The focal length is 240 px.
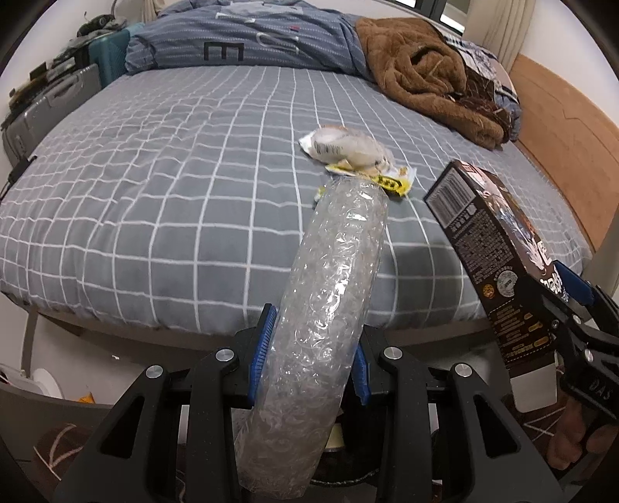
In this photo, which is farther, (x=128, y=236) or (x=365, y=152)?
(x=365, y=152)

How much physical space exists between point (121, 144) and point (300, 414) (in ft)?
1.44

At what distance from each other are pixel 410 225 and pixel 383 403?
0.23m

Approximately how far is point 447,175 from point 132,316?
315mm

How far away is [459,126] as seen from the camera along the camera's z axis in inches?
21.89

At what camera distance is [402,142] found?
1.323 feet

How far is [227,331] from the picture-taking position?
0.21 meters

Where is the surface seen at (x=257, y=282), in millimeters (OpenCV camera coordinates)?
(-44, 25, 204)

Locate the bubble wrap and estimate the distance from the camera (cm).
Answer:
(329, 310), 8.2 cm

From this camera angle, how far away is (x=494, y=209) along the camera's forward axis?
0.385 feet

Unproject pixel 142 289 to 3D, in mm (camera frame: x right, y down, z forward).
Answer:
(-160, 34, 189)

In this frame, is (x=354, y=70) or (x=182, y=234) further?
(x=354, y=70)

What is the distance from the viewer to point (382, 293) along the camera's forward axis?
0.22 meters

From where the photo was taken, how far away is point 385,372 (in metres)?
0.07

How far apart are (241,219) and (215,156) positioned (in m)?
0.12

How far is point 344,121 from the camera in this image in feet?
1.33

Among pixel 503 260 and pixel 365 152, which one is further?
pixel 365 152

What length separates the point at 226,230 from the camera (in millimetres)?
212
